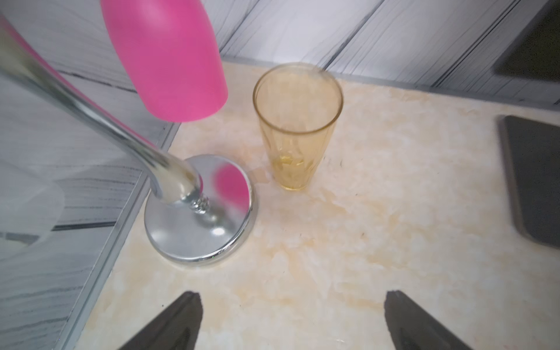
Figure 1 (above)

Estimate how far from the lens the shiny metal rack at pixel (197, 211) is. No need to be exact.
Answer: 23 cm
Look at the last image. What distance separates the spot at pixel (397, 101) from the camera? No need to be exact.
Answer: 35 cm
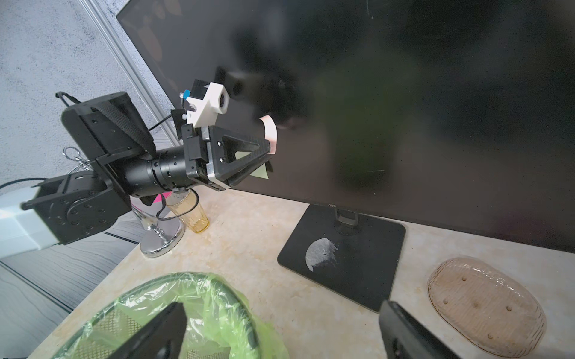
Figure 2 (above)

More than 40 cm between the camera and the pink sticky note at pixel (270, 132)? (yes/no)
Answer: no
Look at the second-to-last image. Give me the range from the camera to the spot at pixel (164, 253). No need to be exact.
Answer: 23 cm
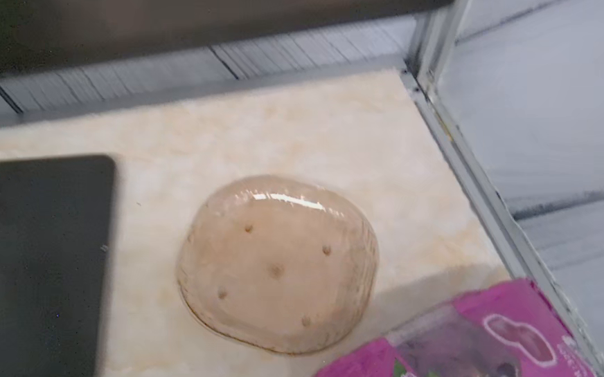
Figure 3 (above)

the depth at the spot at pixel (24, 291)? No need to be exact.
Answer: 29 cm
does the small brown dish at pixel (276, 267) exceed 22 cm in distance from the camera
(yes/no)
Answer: yes
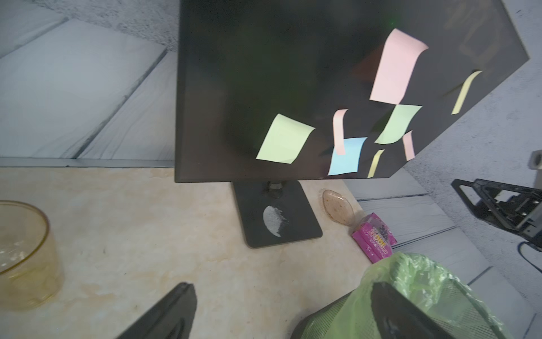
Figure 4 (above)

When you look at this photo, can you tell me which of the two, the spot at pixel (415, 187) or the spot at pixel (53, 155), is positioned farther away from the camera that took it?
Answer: the spot at pixel (415, 187)
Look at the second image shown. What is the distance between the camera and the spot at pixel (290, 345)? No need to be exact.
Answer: 38 cm
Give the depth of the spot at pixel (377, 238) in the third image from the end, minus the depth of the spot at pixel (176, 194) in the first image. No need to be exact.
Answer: 27 cm
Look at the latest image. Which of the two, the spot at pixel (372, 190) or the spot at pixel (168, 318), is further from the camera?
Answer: the spot at pixel (372, 190)
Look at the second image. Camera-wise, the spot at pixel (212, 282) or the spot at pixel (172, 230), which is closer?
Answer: the spot at pixel (212, 282)
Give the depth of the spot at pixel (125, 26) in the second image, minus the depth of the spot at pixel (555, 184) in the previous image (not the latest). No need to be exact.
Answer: -10 cm
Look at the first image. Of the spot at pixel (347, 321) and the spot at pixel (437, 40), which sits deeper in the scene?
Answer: the spot at pixel (437, 40)
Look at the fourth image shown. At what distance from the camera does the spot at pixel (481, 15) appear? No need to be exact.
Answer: 25 cm
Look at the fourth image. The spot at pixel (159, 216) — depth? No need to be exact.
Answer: 39 cm
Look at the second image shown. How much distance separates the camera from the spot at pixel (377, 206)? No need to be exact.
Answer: 31 cm
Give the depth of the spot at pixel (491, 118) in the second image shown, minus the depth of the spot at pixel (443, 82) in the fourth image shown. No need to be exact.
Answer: -16 cm
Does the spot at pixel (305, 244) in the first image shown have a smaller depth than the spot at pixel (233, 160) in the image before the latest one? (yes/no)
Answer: yes
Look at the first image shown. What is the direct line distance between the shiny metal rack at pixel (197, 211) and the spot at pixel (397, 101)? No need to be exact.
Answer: 37 cm
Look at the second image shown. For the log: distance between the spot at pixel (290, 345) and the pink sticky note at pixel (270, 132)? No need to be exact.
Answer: 36 cm
